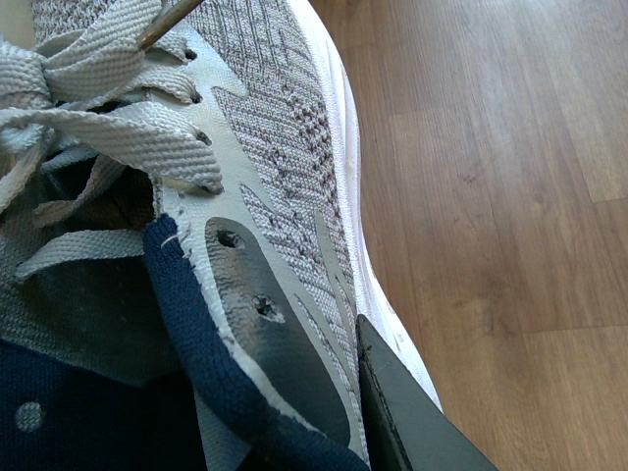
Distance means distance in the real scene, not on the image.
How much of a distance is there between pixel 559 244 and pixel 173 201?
510mm

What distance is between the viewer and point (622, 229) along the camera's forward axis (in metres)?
0.46

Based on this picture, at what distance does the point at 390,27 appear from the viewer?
0.61m

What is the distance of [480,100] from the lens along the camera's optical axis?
543 millimetres

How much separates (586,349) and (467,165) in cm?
25.7

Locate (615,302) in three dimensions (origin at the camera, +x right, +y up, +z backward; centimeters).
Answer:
(33.9, -7.1, -43.5)

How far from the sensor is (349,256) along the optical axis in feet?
0.33

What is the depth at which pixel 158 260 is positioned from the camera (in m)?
0.06

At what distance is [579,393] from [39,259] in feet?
1.66

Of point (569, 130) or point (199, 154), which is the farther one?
point (569, 130)

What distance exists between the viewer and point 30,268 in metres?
0.09

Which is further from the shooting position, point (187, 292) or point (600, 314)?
point (600, 314)

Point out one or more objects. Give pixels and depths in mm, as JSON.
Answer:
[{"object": "grey sneaker", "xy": [286, 147], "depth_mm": 98}]

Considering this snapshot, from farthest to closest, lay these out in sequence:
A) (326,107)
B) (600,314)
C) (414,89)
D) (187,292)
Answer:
(414,89)
(600,314)
(326,107)
(187,292)

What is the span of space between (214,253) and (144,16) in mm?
66

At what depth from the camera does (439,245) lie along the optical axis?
49.4 cm

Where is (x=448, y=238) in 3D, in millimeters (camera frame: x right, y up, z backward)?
(171, 1, -494)

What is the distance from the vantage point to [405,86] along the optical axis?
57.8 cm
